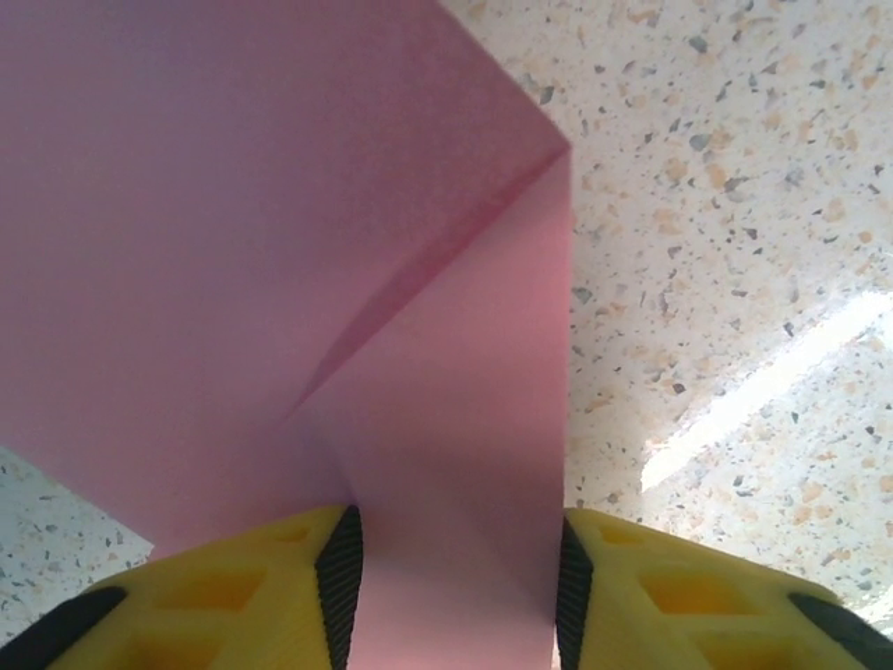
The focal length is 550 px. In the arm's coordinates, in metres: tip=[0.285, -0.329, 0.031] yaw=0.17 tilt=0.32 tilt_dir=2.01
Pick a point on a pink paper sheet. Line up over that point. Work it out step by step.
Pink paper sheet: pixel (286, 217)
Spot straight below the gripper: (460, 499)
Offset right in the image ≈ -0.033 m
Offset up in the image ≈ 0.054 m
Image right, in the arm's axes = (cos(yaw), sin(yaw)) = (cos(0.17), sin(0.17)) = (0.986, 0.169)
Image up, in the arm's axes = (-sin(yaw), cos(yaw)) = (-0.169, 0.986)
Move = offset right × image right + offset up × image up = -0.033 × (0.986, 0.169) + 0.054 × (-0.169, 0.986) = (-0.042, 0.048) m
Goal = tip + move = (0.285, -0.329) + (-0.042, 0.048) = (0.243, -0.281) m
Length of the move = √((-0.042)² + 0.048²) = 0.064 m
Lined up before moving (within 0.02 m)? 0.064 ≥ 0.02, so no
